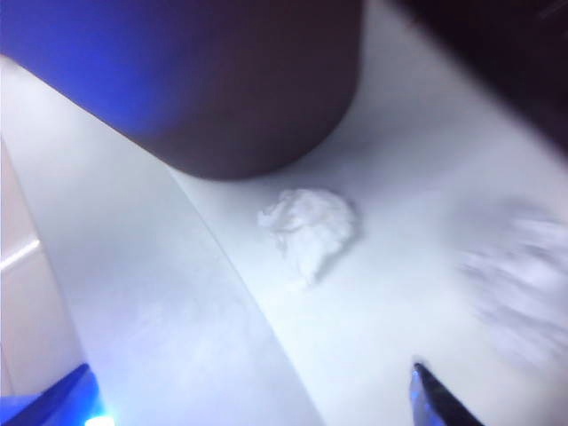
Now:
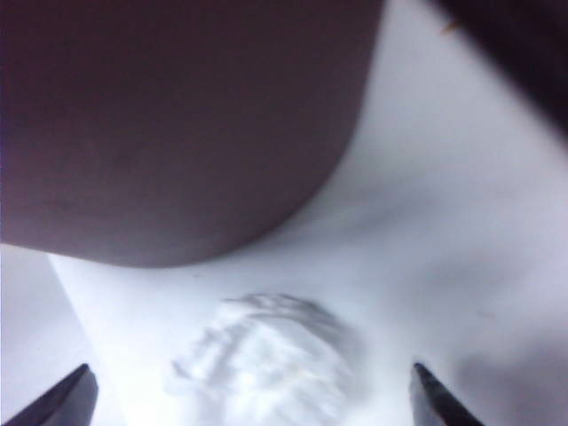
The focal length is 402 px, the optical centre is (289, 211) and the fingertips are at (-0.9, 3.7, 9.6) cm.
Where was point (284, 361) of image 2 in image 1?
[320, 209]
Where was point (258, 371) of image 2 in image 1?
[305, 215]
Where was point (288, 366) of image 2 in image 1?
[322, 213]
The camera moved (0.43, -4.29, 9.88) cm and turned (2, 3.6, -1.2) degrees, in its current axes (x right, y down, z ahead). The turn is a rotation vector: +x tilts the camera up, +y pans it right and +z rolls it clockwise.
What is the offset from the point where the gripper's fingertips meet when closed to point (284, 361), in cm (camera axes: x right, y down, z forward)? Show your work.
In image 1: (320, 209)
Lens distortion: small
Without the rotation = (320, 209) rotated by (-2, -3.6, 1.2) degrees = (295, 223)
Parallax in y = 223 - 361 = -138 px
Pixels from centre = 223 - 211 = 12 px
Depth = (focal length * move down - pixels from centre * move ahead) / parallax = (402 * (-4.29) - 12 * 9.88) / (-138) = (-1724.58 - 118.56) / (-138) = -1843.14 / (-138) = 13.4 cm
Right of the camera = (x - centre x) * depth / focal length = (284 - 289) * 13.4 / 402 = -0.2 cm
Down from the camera = (y - centre y) * depth / focal length = (361 - 211) * 13.4 / 402 = 5.0 cm
Offset = (right, down, depth) - fingertips = (-0.2, 5.0, 13.4) - (-0.9, 3.7, 9.6) = (0.7, 1.3, 3.8) cm
Is that point where the fingertips would close? no
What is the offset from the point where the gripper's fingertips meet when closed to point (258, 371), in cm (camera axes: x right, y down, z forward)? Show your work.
In image 1: (305, 215)
Lens distortion: small
Without the rotation = (305, 215) rotated by (-2, -3.6, 1.2) degrees = (279, 229)
Parallax in y = 229 - 371 = -142 px
Pixels from centre = 229 - 211 = 18 px
Depth = (focal length * move down - pixels from centre * move ahead) / parallax = (402 * (-4.29) - 18 * 9.88) / (-142) = (-1724.58 - 177.84) / (-142) = -1902.42 / (-142) = 13.4 cm
Right of the camera = (x - centre x) * depth / focal length = (258 - 289) * 13.4 / 402 = -1.0 cm
Down from the camera = (y - centre y) * depth / focal length = (371 - 211) * 13.4 / 402 = 5.3 cm
Offset = (right, down, depth) - fingertips = (-1.0, 5.3, 13.4) - (-0.9, 3.7, 9.6) = (-0.1, 1.6, 3.8) cm
Is that point where the fingertips would close? no
